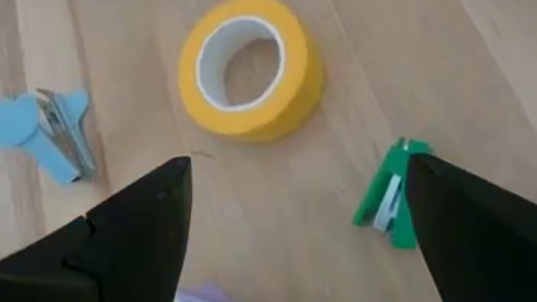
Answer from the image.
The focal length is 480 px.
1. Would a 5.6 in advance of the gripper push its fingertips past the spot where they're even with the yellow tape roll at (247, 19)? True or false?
true
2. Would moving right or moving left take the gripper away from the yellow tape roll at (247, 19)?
right
